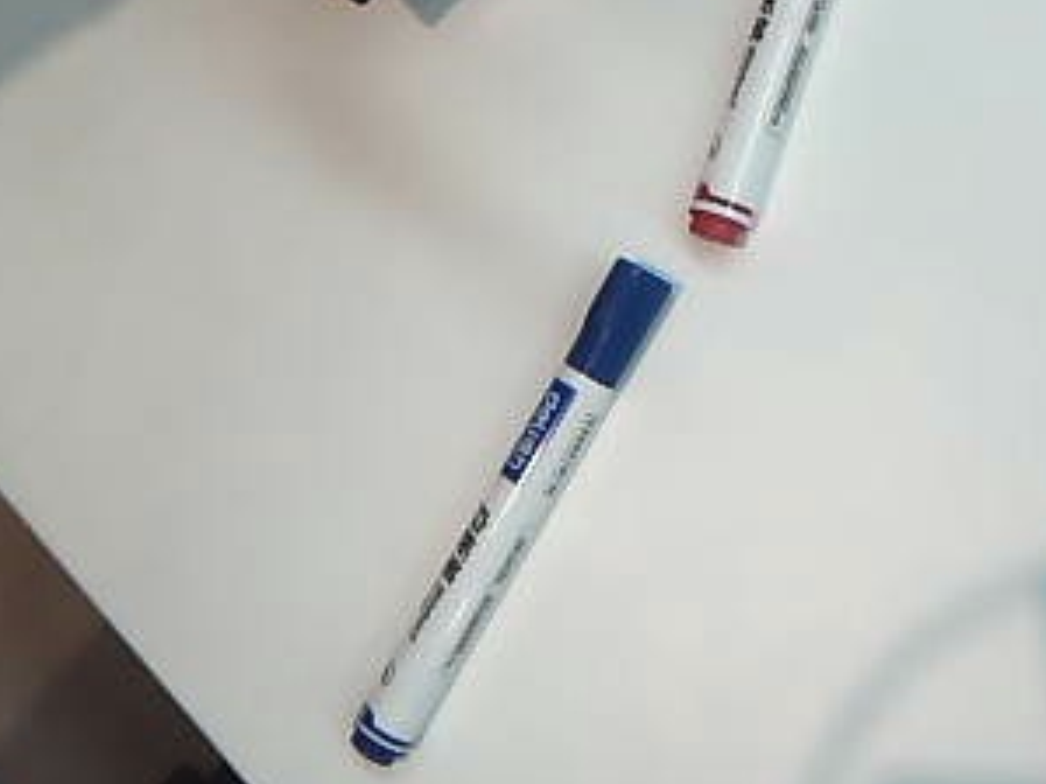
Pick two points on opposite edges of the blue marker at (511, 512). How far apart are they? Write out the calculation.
Real size ≈ 14.4 cm
Edge pixels: (372, 761), (649, 270)
Size in the image = √((649 - 372)² + (761 - 270)²) = 564 px
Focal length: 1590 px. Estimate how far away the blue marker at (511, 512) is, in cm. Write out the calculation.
Distance from the camera = focal length × real size / size in the image = 1590 × 14.4 / 564 = 40.6 cm
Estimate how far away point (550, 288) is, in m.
0.421
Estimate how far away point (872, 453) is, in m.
0.387
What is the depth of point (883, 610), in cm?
38.0
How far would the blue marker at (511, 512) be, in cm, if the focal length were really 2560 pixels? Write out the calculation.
Distance from the camera = focal length × real size / size in the image = 2560 × 14.4 / 564 = 65.4 cm
